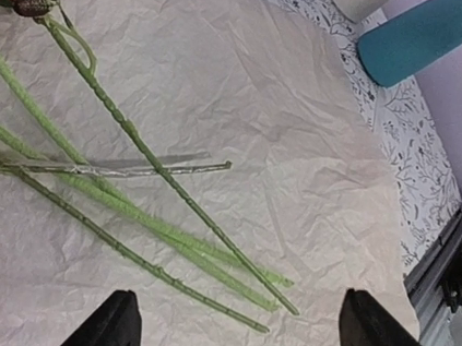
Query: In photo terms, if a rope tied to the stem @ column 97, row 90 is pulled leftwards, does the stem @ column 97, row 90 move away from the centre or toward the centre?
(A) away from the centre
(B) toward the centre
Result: A
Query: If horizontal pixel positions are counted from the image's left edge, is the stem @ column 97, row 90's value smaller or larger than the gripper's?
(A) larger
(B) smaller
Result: B
